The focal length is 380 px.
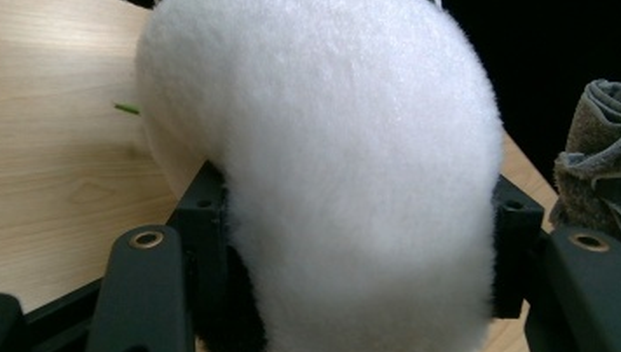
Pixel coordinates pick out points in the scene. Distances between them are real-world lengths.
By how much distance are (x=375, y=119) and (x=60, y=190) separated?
16.4cm

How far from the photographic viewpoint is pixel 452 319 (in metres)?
0.08

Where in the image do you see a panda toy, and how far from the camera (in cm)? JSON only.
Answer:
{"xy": [325, 133], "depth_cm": 7.6}

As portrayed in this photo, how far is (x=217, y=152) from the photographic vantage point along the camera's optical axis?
0.09 m

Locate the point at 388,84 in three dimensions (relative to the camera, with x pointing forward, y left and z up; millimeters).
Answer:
(77, -16, 19)

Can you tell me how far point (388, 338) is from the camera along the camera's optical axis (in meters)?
0.08

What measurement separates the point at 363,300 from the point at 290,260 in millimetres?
17

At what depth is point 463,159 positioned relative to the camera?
79 millimetres

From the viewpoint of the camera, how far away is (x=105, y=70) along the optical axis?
0.23m

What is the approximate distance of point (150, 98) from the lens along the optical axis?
99 millimetres

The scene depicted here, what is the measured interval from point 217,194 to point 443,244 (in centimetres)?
4.9

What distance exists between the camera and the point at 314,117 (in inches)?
3.01

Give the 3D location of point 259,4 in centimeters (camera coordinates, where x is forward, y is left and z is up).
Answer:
(8.3, 1.1, 3.8)

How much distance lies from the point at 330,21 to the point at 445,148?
0.119 feet

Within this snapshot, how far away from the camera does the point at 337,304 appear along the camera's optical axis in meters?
0.08
